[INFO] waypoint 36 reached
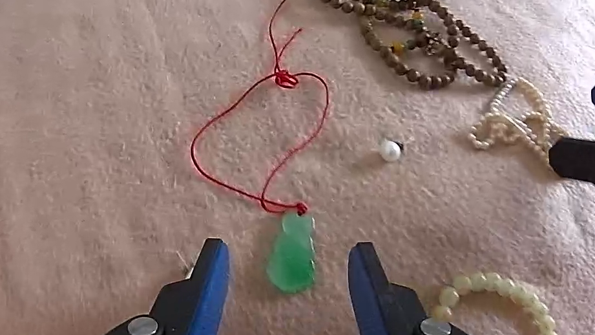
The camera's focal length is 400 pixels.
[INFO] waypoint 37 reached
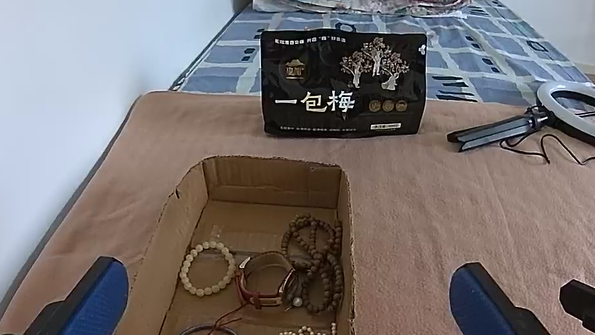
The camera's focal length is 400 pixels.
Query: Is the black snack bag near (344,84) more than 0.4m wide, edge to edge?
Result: no
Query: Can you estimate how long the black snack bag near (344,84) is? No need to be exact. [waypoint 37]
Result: 0.24m
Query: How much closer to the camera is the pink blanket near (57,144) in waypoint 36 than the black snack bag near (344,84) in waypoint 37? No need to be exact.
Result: 0.39m
